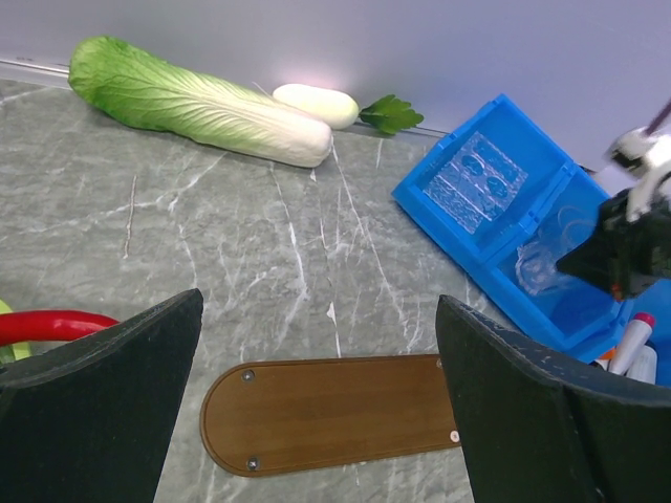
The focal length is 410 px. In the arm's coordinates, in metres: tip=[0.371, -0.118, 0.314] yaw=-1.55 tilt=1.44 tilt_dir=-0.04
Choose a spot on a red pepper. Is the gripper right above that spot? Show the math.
Red pepper: at (24, 325)
Going straight down, the gripper lands at: (217, 419)
Offset right in the image ≈ -0.145 m
Offset up in the image ≈ 0.037 m
Image right, in the arm's axes = (cos(yaw), sin(yaw)) = (cos(-1.55), sin(-1.55)) = (0.021, -1.000)
Image up, in the arm's axes = (-sin(yaw), cos(yaw)) = (1.000, 0.021)
Move = offset right * image right + offset up * image up = -0.145 * (0.021, -1.000) + 0.037 * (1.000, 0.021) = (0.034, 0.146) m
Goal = tip + move = (0.371, -0.118) + (0.034, 0.146) = (0.405, 0.028) m
Distance to move = sqrt(0.034^2 + 0.146^2) = 0.150 m
Lined up (within 0.02 m)? 0.150 >= 0.02, so no
